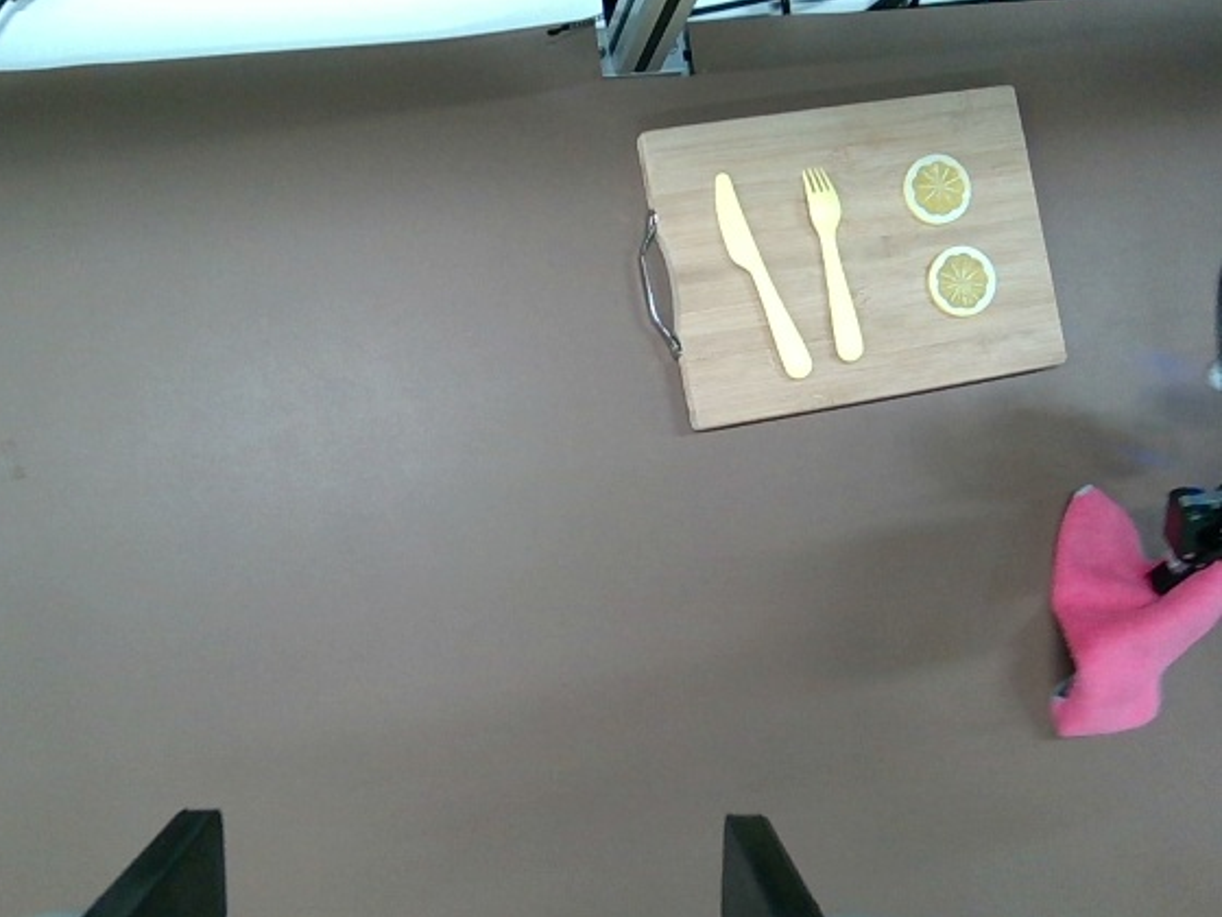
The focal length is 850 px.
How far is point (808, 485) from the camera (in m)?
0.695
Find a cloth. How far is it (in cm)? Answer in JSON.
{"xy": [1111, 642], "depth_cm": 67.9}
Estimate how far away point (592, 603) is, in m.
0.669
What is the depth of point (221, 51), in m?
0.628
